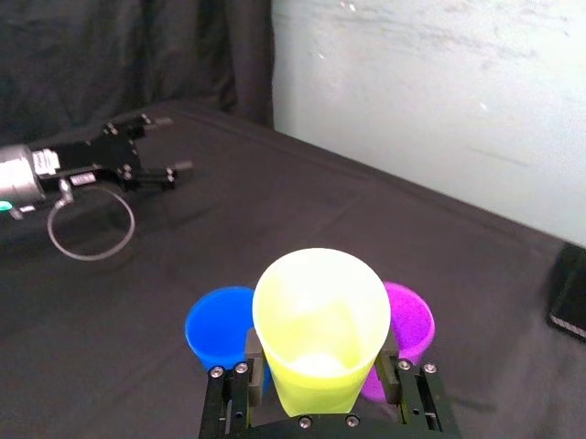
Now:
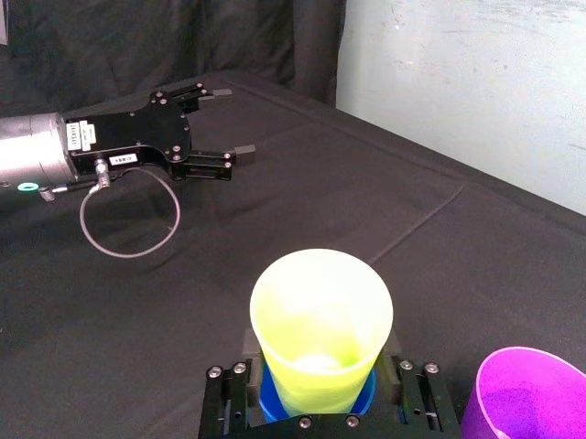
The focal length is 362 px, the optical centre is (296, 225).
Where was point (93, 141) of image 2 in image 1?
[57, 165]
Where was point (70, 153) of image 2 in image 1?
[38, 176]
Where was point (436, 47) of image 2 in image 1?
[354, 72]
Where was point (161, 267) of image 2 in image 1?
[121, 268]
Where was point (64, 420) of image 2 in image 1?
[45, 388]
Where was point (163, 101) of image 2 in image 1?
[114, 131]
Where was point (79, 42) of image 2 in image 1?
[32, 81]
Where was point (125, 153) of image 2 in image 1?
[85, 173]
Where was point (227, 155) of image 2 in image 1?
[170, 171]
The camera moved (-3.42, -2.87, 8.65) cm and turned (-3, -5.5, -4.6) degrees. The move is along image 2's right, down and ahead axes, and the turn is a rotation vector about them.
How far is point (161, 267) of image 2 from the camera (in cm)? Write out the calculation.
Same point in image 1: (121, 268)
Lens distortion: small
Without the rotation = (121, 268) rotated by (3, 5.5, 4.6) degrees = (161, 235)
Parallax in y = 235 - 267 = -32 px
Pixels from centre = 235 - 225 = 10 px
Depth = (focal length * move down - pixels from centre * move ahead) / parallax = (362 * (-2.87) - 10 * 8.65) / (-32) = (-1038.94 - 86.5) / (-32) = -1125.44 / (-32) = 35.2 cm
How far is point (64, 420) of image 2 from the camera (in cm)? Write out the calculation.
Same point in image 1: (45, 388)
Lens distortion: small
Without the rotation = (45, 388) rotated by (3, 5.5, 4.6) degrees = (87, 339)
Parallax in y = 339 - 420 = -81 px
Pixels from centre = 339 - 225 = 114 px
Depth = (focal length * move down - pixels from centre * move ahead) / parallax = (362 * (-2.87) - 114 * 8.65) / (-81) = (-1038.94 - 986.1) / (-81) = -2025.04 / (-81) = 25.0 cm
